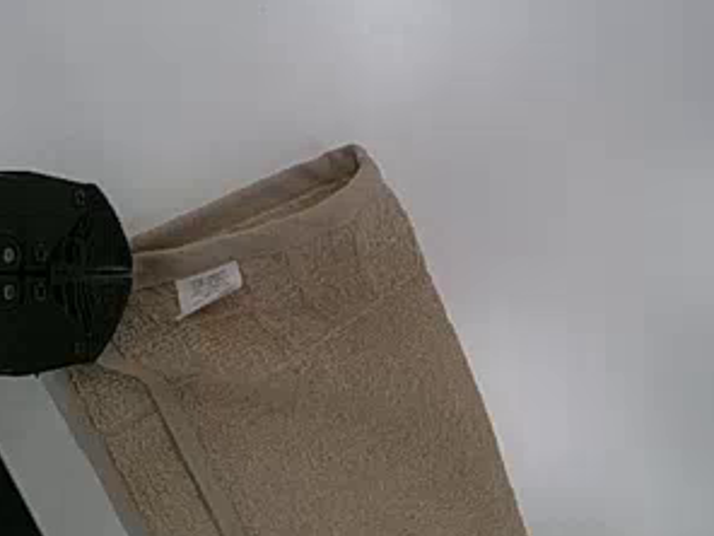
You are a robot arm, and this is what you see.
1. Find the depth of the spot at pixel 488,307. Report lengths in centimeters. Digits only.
30.5
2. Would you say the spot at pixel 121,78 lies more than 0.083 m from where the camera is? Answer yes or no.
yes
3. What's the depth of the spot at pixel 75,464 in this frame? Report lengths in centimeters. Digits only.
20.0
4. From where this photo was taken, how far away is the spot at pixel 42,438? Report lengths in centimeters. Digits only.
19.3
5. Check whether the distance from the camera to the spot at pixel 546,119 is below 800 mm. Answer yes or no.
yes
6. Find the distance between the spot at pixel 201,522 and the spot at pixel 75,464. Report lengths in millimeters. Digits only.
59
